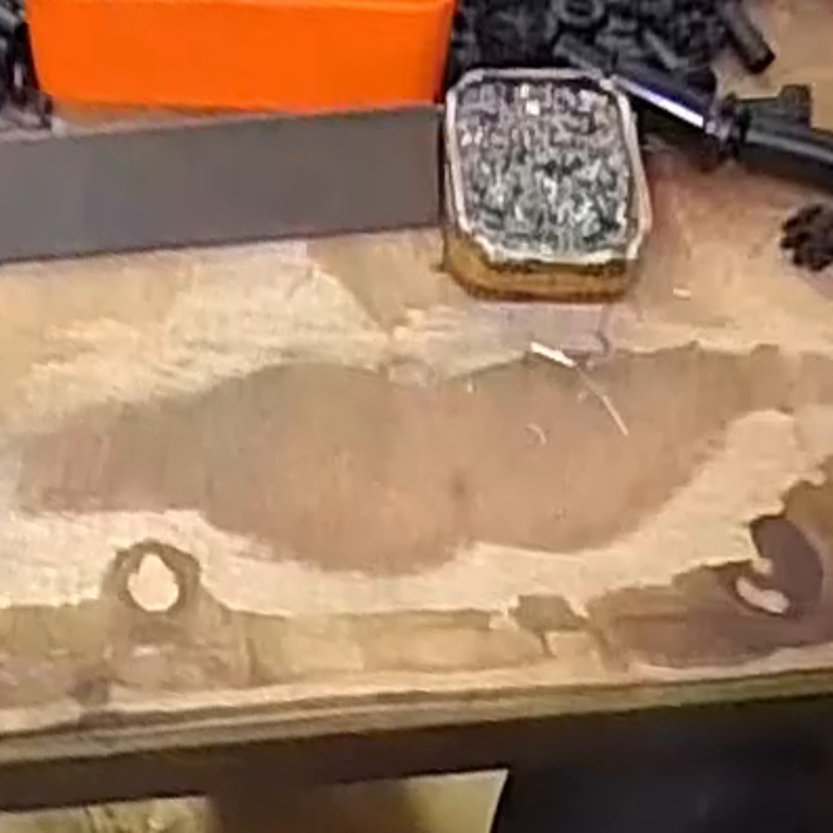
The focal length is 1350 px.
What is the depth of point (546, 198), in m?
0.43
